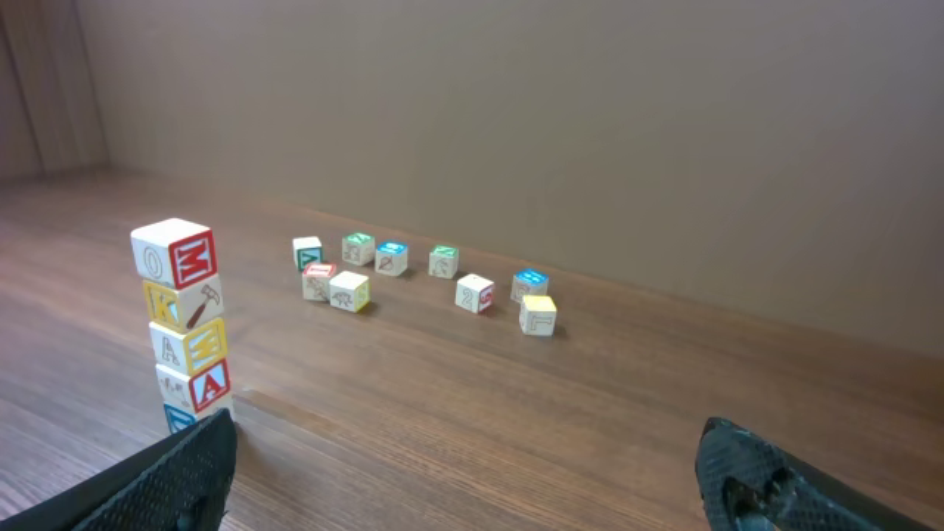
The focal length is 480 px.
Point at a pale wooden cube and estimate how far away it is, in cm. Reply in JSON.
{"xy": [348, 285], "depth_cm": 48.9}
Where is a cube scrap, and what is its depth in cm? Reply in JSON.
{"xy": [444, 255], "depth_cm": 58.3}
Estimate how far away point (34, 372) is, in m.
0.38
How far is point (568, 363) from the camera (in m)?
0.45
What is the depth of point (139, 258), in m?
0.27
